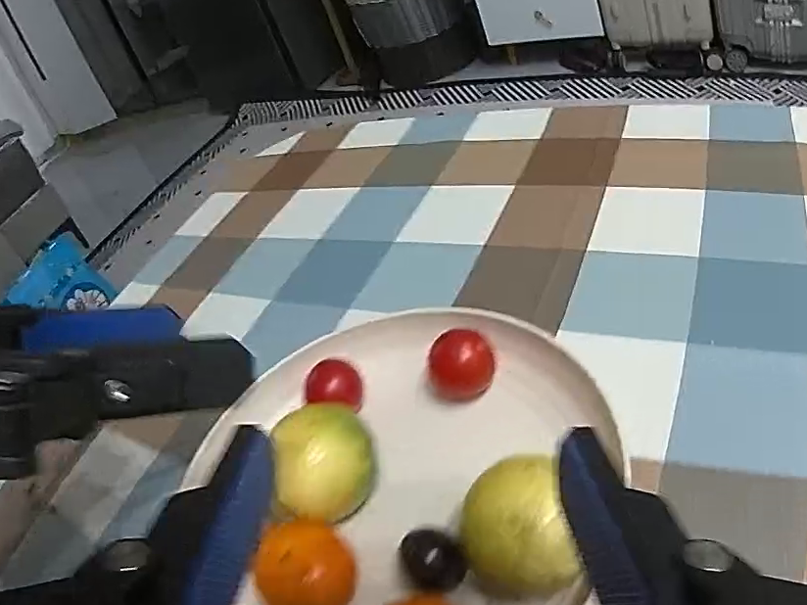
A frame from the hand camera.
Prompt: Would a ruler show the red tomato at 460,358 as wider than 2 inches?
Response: no

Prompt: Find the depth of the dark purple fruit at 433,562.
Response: approximately 7.9 inches

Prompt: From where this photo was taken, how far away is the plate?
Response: approximately 10.4 inches

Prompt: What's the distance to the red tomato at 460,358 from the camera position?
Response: approximately 10.3 inches

